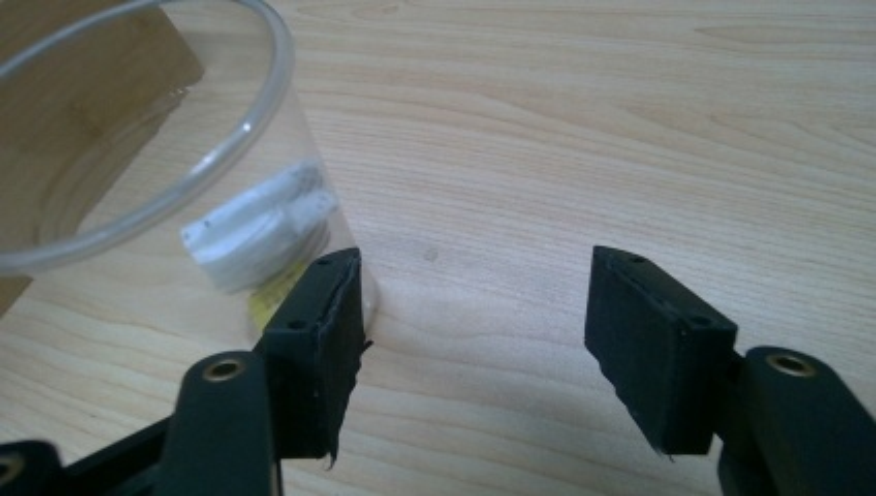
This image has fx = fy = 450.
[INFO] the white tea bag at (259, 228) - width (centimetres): 2.3
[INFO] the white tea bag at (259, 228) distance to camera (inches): 4.5
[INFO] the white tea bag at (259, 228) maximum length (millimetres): 38
